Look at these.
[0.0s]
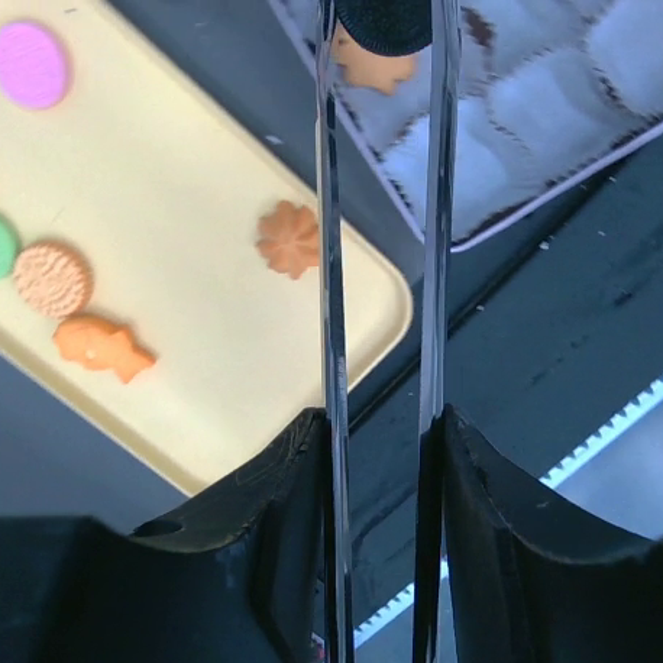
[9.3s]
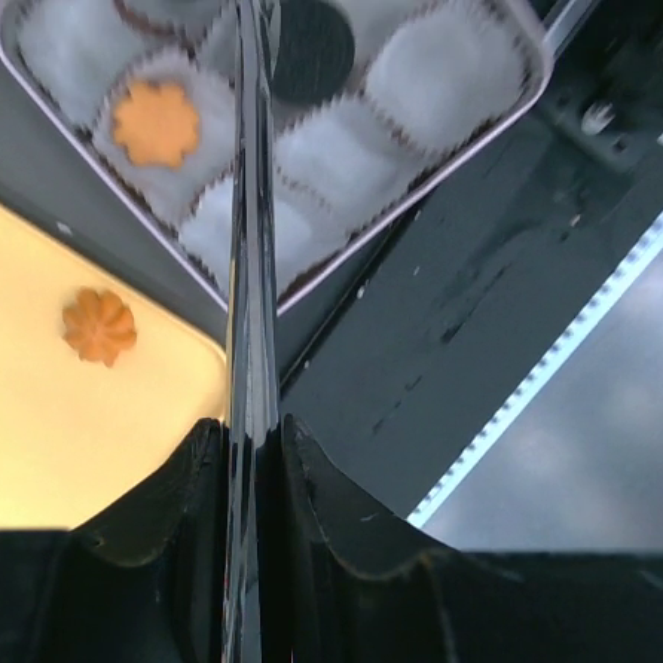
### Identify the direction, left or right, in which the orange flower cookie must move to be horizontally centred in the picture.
Right

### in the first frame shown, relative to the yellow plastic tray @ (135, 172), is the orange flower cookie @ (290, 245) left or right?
Right

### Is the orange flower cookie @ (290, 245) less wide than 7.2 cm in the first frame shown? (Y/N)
Y

